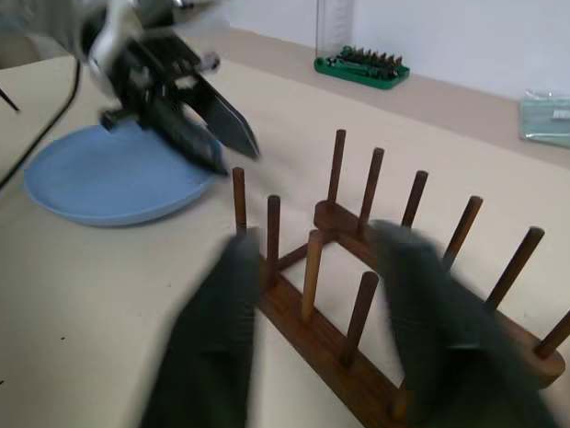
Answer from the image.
<question>How much more remote from the camera is point column 407, row 63 than point column 139, row 64, in inches? Tell me briefly.</question>
<answer>by 17.6 inches</answer>
<question>Seen from the camera, which is farther off, point column 65, row 32 or point column 166, row 216? Answer in a sentence.</question>
<answer>Point column 166, row 216, it's more distant.</answer>
<question>Judging from the image, how far is point column 142, row 221 from point column 166, row 216, in inches? Answer in a sentence.</question>
<answer>It's about 1.1 inches.</answer>
<question>Find the distance between point column 232, row 146 and the camera. In inches, please. Tell me briefly.</question>
<answer>11.1 inches, roughly.</answer>
<question>How much distance separates the camera from point column 96, row 43, in inches? Tell me briefly.</question>
<answer>Close to 9.4 inches.</answer>
<question>what is distance of point column 142, row 221 to the camera
In inches, please. Answer in a sentence.</question>
<answer>The depth is 12.2 inches.</answer>
<question>I want to know how far point column 65, row 32 is from point column 232, row 146. In inches, please. Answer in a sentence.</question>
<answer>It's about 5.4 inches.</answer>
